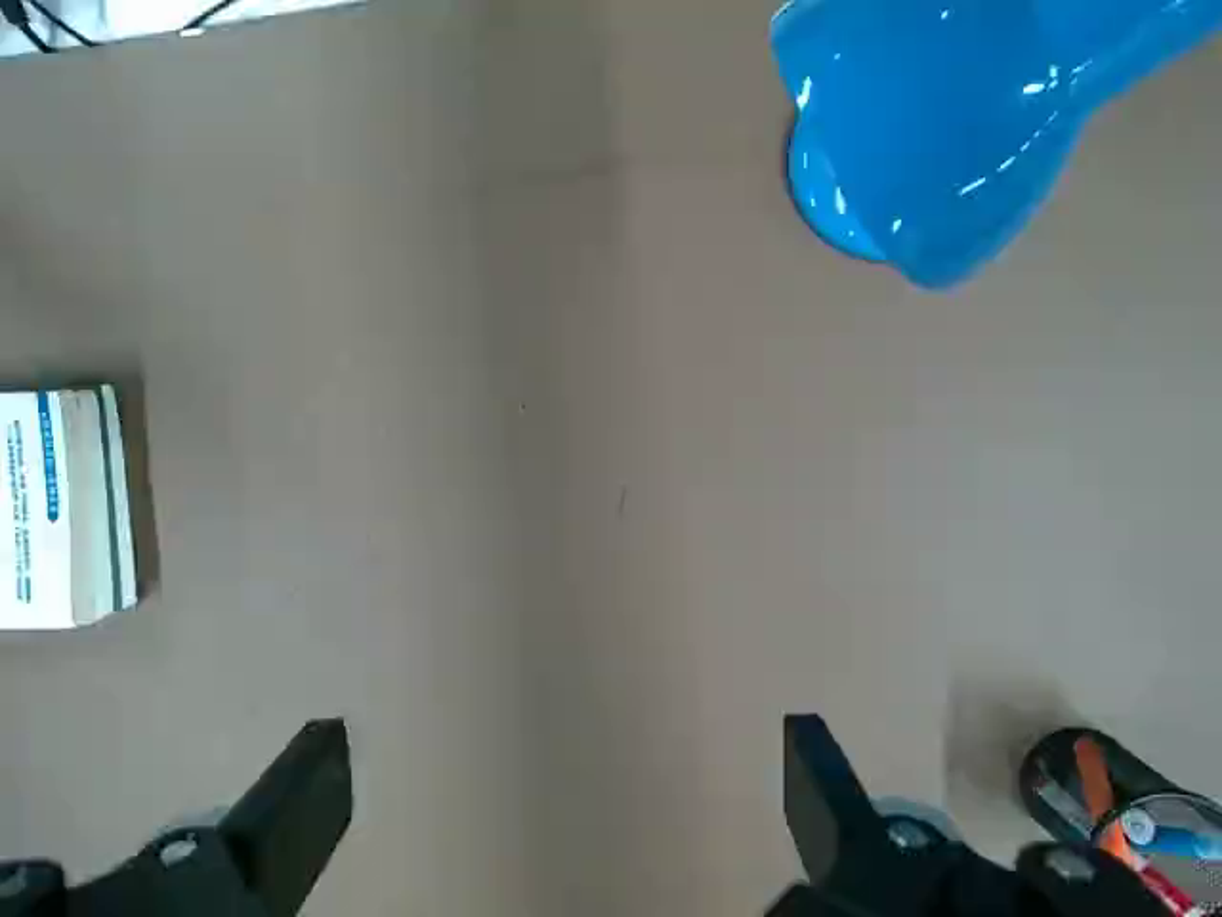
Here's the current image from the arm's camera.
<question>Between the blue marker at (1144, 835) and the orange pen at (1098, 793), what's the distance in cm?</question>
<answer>Approximately 3.5 centimetres.</answer>
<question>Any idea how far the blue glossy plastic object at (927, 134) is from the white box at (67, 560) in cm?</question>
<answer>58.7 centimetres or so.</answer>
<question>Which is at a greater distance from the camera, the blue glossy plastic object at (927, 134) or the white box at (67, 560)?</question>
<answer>I'd go with the white box.</answer>
